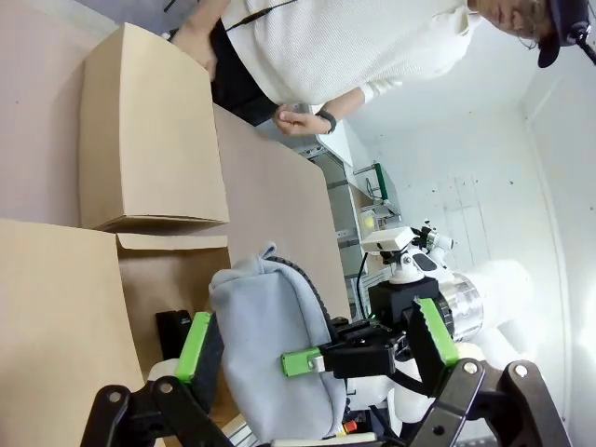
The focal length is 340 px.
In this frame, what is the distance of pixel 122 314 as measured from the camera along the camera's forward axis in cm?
25.6

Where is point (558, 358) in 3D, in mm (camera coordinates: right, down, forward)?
(2774, 1391, 2635)

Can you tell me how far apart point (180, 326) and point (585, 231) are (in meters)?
3.409

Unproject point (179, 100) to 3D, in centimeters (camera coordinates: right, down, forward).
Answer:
(-15.1, -16.4, 39.3)

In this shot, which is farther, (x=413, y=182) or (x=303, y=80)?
(x=413, y=182)

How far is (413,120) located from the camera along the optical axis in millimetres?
3173

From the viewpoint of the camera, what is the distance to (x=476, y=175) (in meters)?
3.158

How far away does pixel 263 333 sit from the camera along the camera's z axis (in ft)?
0.971

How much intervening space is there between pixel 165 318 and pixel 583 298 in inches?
142.30

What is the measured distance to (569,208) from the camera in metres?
2.524

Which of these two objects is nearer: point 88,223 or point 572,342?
point 88,223

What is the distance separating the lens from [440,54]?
2.141 feet

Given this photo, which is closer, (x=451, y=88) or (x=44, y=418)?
(x=44, y=418)

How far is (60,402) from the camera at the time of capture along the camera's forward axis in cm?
15.0

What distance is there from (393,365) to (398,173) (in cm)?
340.1

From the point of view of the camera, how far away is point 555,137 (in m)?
2.526

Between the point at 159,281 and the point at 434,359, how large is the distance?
0.396 m
